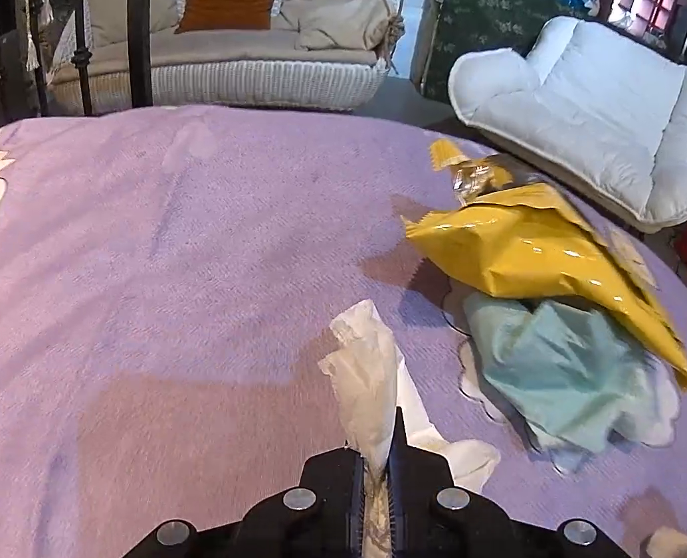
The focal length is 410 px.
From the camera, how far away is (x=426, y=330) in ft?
0.593

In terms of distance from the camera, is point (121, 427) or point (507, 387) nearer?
point (121, 427)

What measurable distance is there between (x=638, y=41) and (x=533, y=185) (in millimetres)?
2682

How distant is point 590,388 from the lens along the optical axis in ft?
0.473

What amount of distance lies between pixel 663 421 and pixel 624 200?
89.3 centimetres

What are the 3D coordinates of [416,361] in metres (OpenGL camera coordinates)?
(0.031, -0.035, -0.169)

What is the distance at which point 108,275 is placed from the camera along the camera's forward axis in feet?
0.592

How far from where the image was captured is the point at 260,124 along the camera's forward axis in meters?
0.269

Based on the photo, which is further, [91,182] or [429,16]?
[429,16]

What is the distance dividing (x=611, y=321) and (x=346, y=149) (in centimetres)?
18.8

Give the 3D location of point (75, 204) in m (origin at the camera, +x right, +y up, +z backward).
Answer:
(-0.167, 0.049, -0.211)

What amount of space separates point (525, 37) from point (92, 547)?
2175mm

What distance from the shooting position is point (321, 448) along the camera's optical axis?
13.9cm

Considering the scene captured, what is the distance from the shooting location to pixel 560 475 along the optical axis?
136 mm

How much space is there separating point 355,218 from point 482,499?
0.169 meters

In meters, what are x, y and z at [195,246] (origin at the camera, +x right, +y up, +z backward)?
(-0.075, 0.018, -0.198)

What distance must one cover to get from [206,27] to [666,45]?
100.05 inches

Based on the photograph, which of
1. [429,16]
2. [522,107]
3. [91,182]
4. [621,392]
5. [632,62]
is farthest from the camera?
[429,16]

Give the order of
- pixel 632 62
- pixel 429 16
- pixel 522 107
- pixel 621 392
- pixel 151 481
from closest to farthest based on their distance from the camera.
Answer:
pixel 151 481 < pixel 621 392 < pixel 522 107 < pixel 632 62 < pixel 429 16

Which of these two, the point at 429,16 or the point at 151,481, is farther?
the point at 429,16

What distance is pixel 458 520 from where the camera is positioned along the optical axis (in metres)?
0.066

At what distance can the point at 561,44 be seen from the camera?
133.3cm

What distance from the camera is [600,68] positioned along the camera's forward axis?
4.083 feet
